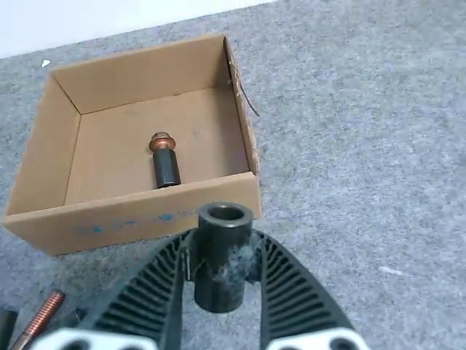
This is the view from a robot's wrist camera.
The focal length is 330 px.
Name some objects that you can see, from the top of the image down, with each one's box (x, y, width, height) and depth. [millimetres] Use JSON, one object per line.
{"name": "cardboard box", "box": [3, 35, 258, 219], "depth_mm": 267}
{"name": "black copper bolt", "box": [149, 132, 32, 56], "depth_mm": 257}
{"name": "copper threaded bolt", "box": [149, 132, 26, 20], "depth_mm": 258}
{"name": "copper threaded bolt", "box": [10, 291, 55, 59], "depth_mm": 208}

